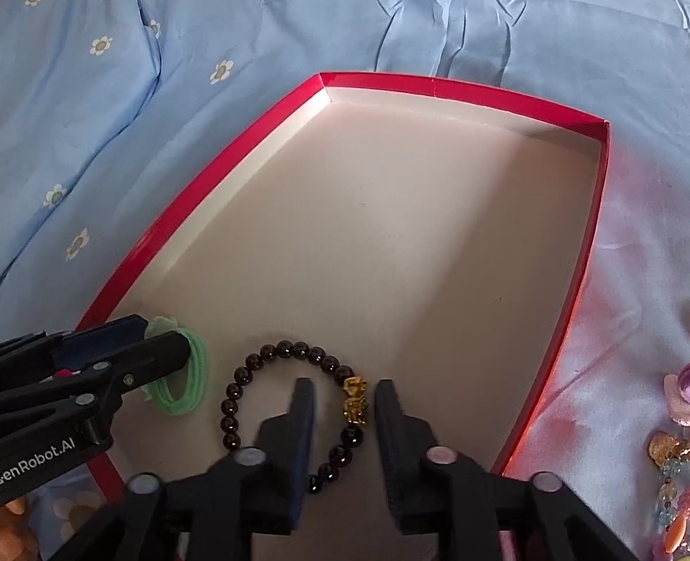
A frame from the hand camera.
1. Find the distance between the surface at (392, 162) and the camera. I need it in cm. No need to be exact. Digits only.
20
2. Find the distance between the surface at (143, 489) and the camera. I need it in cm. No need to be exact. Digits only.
6
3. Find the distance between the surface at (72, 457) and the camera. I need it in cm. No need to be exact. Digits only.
7
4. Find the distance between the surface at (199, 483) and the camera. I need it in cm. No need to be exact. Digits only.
7
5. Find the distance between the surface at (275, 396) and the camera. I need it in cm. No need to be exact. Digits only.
14
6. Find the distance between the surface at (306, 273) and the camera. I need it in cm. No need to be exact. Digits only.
17
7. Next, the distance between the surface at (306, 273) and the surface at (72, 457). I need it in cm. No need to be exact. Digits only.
13
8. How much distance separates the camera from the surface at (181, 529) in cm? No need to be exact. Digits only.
6
